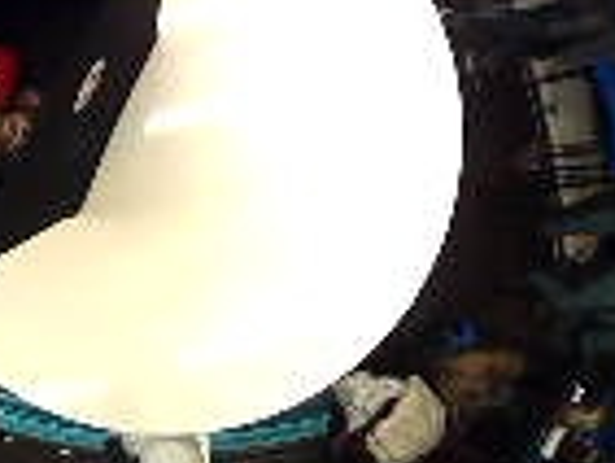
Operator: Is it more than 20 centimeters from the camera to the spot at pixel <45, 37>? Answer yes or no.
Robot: Yes.
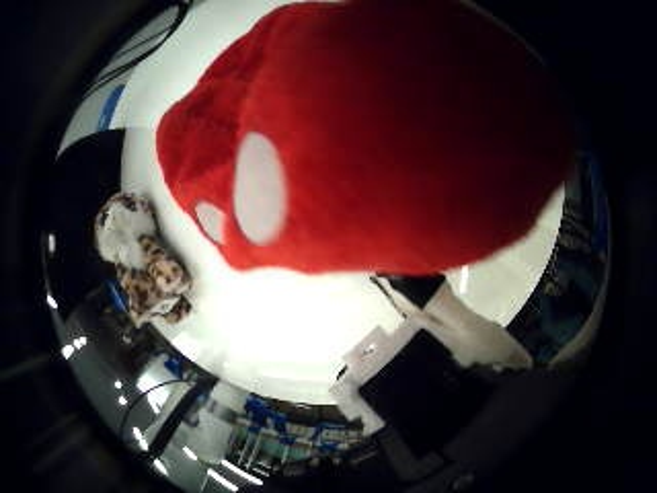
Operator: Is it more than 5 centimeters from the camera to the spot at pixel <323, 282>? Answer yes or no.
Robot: Yes.
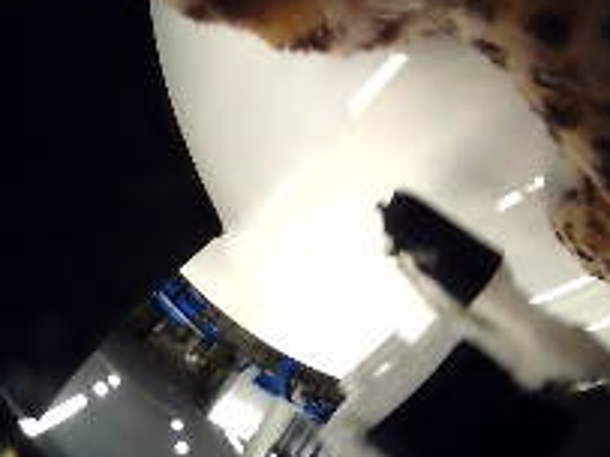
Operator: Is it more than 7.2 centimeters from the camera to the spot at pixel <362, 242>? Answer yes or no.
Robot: Yes.
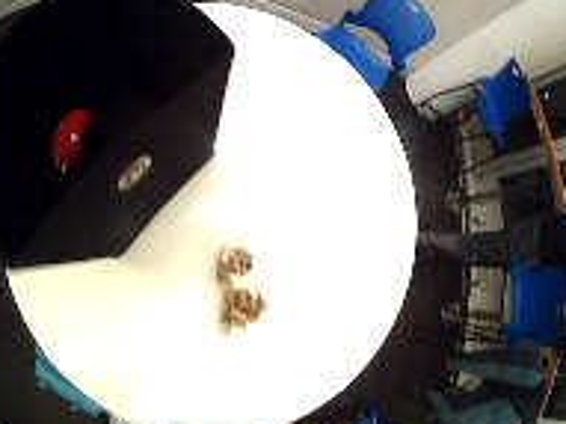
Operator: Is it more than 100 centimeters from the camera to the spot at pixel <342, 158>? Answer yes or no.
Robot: No.
